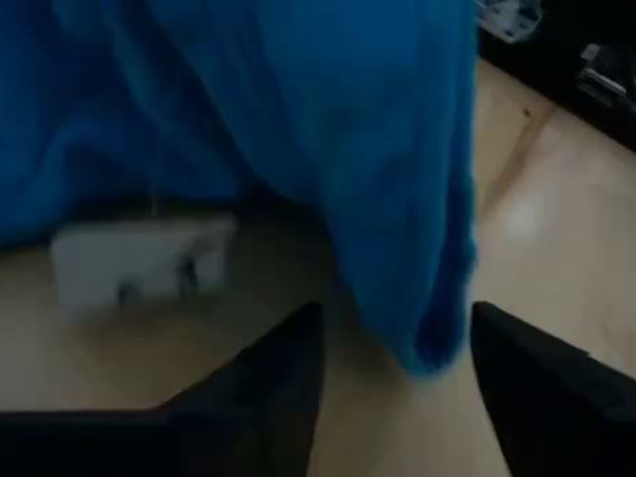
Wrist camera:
Input: To centre the grey garment located at (511, 19) in the frame, would a right or left pan of the camera help?
Output: right
Input: To get the grey garment located at (511, 19) more centred, should the arm rotate the camera a bit left?
Output: no
